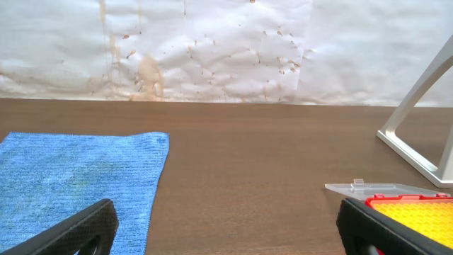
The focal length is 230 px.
Prompt: How far are the gripper fingertips from the blue woven cloth at [65, 171]?
a: 556 mm
b: 362 mm
c: 854 mm
Response: b

